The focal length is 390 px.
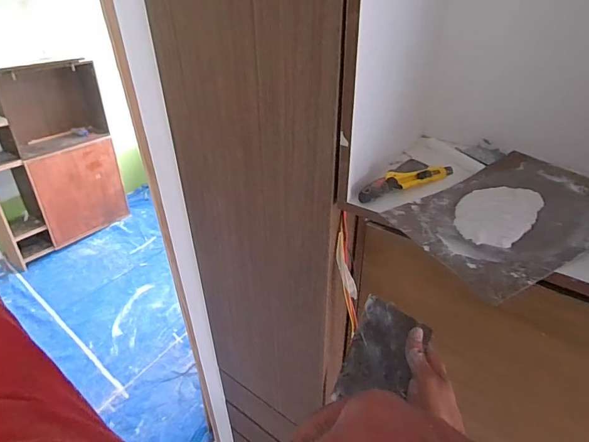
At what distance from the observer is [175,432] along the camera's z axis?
206.0 cm

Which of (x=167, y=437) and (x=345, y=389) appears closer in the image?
(x=345, y=389)

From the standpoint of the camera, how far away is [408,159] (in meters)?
0.839

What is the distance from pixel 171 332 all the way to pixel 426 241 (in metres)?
2.490

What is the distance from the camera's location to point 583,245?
22.66 inches

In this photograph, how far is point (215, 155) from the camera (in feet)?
2.926

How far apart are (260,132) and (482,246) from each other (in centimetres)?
45.1

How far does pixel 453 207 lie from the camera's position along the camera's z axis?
0.693 m

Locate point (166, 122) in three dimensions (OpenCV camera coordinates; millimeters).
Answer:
(-313, -240, 939)

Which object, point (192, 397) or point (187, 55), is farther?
point (192, 397)

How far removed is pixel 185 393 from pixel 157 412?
18.3cm

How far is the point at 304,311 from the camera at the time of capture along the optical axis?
3.228ft

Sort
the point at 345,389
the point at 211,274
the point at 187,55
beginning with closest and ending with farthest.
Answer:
the point at 345,389 → the point at 187,55 → the point at 211,274

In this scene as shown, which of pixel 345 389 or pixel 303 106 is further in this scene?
pixel 303 106

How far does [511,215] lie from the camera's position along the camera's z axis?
63.6 cm

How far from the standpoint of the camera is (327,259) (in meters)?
0.828

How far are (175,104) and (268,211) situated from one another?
33.2cm

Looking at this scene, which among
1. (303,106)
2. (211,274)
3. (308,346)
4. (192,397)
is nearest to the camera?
(303,106)

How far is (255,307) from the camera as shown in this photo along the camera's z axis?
1121 millimetres

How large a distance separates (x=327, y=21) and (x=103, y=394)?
246.3 centimetres

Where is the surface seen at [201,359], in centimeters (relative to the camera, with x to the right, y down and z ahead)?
(-37.5, 55.3, 154.0)

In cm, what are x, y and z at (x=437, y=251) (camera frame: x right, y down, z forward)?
(21.8, 4.7, 59.9)

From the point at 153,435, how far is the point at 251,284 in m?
1.509
